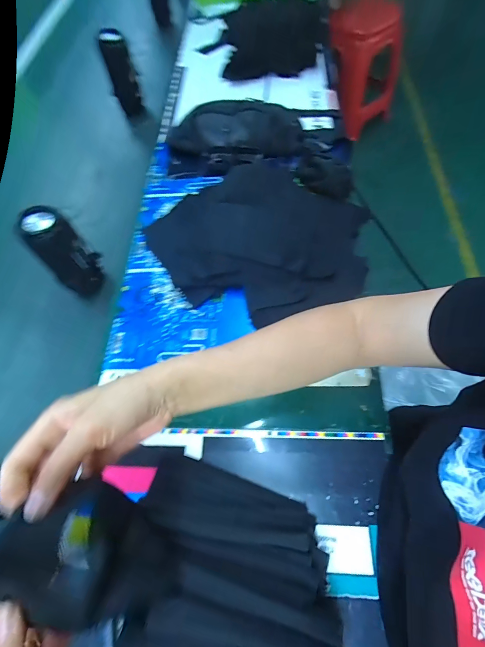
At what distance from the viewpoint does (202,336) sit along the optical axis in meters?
0.448

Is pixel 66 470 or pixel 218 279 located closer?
pixel 66 470

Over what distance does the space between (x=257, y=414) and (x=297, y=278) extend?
19.6 centimetres

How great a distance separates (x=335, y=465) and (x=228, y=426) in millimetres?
133

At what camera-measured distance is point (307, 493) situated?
0.348 meters

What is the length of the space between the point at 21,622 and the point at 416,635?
285mm

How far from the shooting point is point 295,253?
444mm

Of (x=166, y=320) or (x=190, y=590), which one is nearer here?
(x=190, y=590)

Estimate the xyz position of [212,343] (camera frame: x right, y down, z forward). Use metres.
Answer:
(-0.044, 0.028, 0.443)

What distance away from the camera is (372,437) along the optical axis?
1.201 ft

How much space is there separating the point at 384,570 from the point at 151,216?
58.5 centimetres

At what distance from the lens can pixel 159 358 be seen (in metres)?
0.438

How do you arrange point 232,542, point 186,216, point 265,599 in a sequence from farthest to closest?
point 186,216 > point 232,542 > point 265,599

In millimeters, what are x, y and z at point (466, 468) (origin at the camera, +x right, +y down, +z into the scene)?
(146, 95, 200)

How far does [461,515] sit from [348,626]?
0.612 feet

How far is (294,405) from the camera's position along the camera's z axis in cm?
39.2

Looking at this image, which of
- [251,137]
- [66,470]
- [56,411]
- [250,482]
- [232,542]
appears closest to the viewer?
[66,470]

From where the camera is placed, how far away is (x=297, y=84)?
65.6 centimetres

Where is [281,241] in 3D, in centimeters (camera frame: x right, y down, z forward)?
(5.6, -11.9, 44.6)

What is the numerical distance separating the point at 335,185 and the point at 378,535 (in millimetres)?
497

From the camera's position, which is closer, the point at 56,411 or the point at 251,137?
the point at 56,411

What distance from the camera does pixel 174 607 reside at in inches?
9.80

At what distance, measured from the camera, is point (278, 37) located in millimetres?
675
